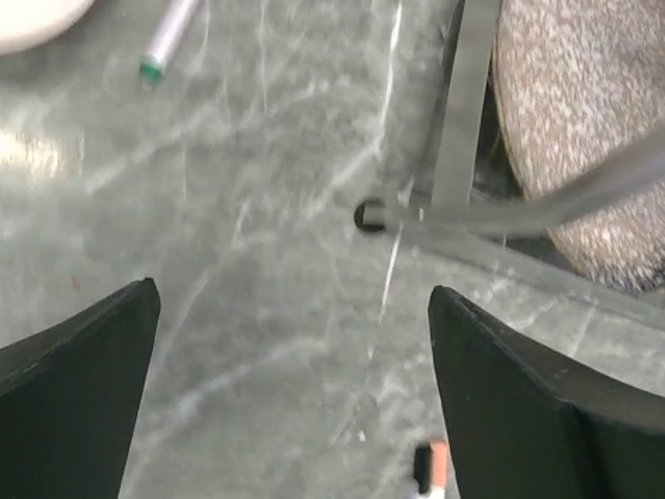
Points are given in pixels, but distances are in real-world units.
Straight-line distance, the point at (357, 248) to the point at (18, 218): 19.3 cm.
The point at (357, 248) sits 35.3 cm from the camera.
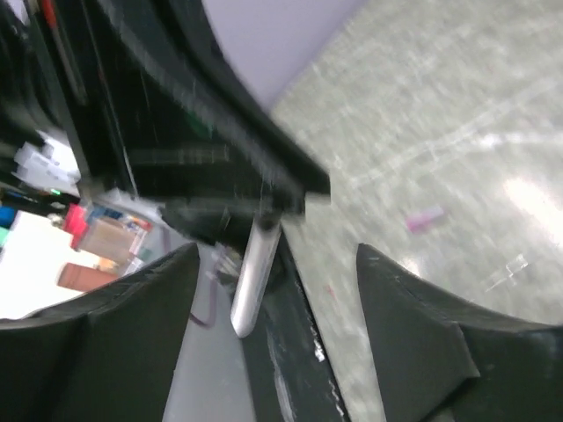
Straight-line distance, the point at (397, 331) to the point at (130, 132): 13.0 cm.
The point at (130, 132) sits 14.9 cm from the camera.
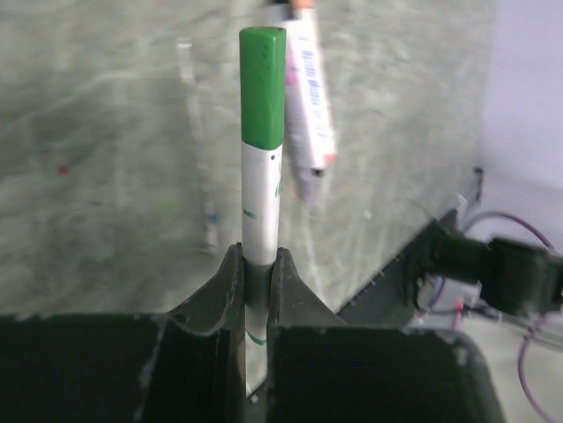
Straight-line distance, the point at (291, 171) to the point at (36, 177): 13.8 cm.
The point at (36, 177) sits 11.6 cm from the camera.
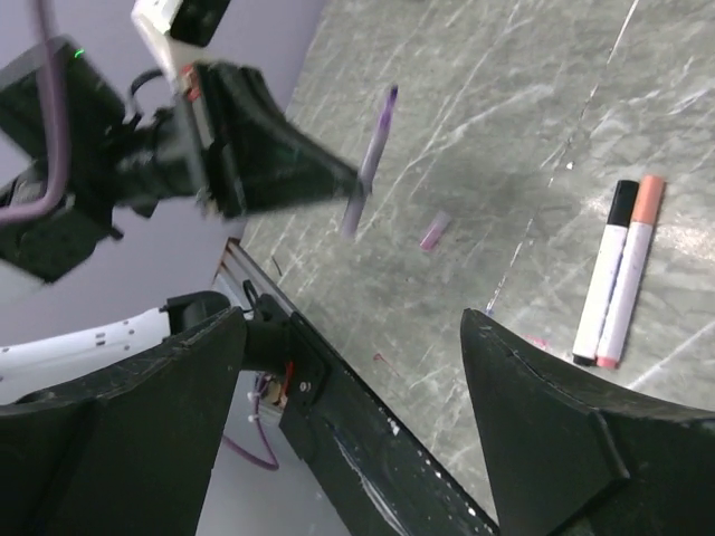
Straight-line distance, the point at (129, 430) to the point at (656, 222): 29.9 cm.
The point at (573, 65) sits 33.2 cm from the camera.
